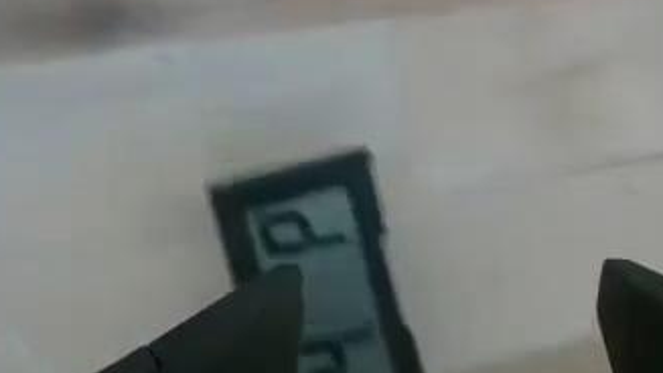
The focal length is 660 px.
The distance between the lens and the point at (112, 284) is 15.2 centimeters.
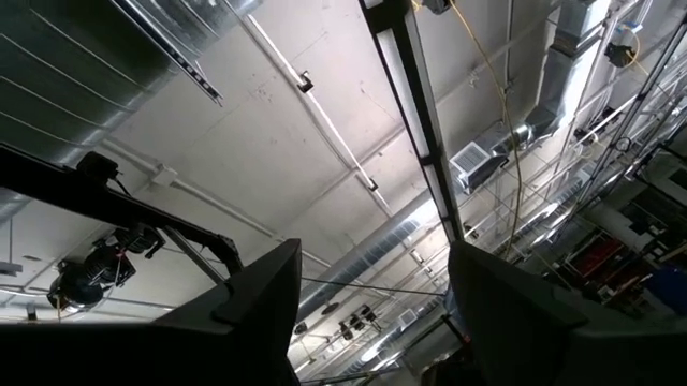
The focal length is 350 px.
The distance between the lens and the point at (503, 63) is 344.6 centimeters.
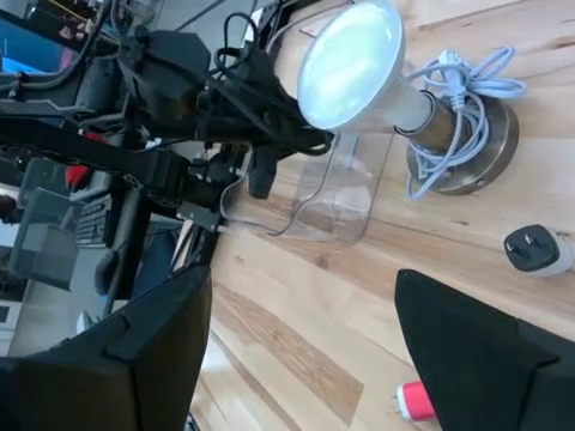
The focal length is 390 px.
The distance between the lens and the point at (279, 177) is 60.4 centimeters.
